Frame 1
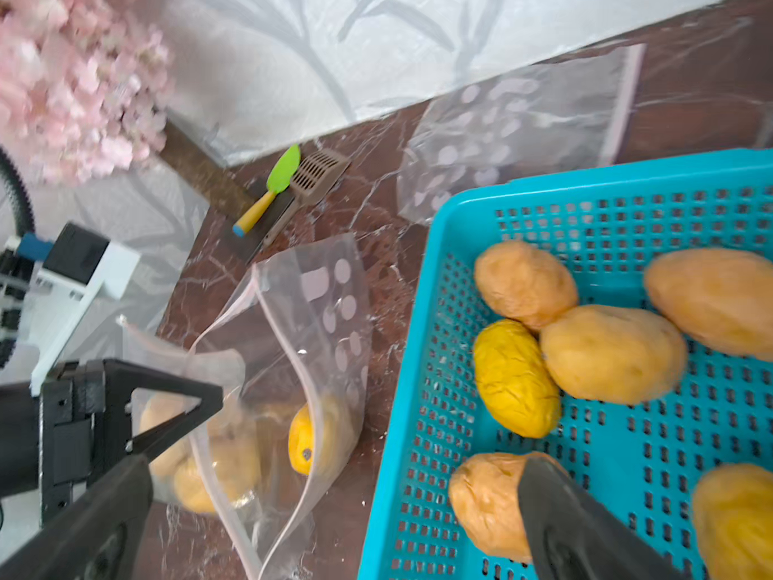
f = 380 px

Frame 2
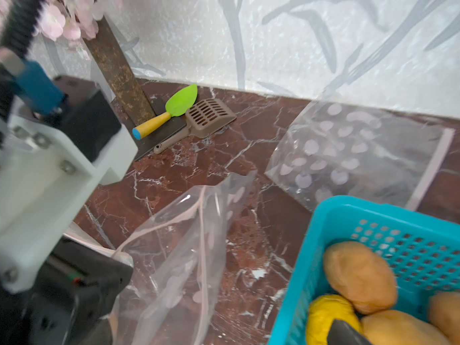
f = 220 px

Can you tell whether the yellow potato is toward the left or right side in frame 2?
right
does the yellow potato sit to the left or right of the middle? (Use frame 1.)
right
